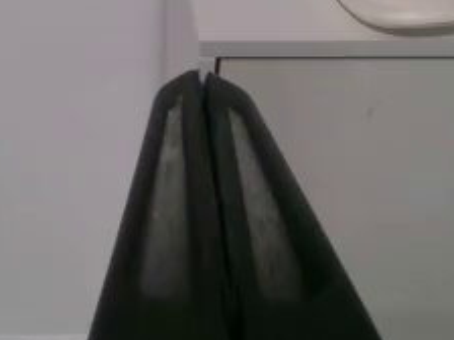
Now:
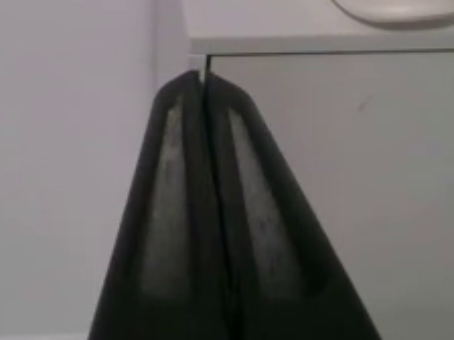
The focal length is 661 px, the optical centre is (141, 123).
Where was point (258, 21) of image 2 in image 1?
[268, 25]
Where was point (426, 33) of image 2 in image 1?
[436, 40]
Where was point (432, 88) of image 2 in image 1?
[441, 94]
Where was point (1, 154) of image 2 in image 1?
[7, 154]
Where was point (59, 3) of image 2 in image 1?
[69, 3]
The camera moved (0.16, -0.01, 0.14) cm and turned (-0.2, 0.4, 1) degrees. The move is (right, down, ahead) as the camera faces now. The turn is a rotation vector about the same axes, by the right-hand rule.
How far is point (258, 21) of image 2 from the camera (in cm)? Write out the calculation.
In image 1: (268, 25)
Lens distortion: small
With the camera's turn undone = (268, 25) rotated by (0.2, -0.4, -1) degrees = (262, 21)
Shift in x = 262 - 258 = 4 px, too small to triangulate
Depth: about 29.0 cm
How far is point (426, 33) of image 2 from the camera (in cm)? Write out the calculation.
In image 1: (436, 40)
Lens distortion: small
With the camera's turn undone = (436, 40) rotated by (0.2, -0.4, -1) degrees = (429, 33)
Shift in x = 429 - 426 = 3 px, too small to triangulate
Depth: about 29.1 cm
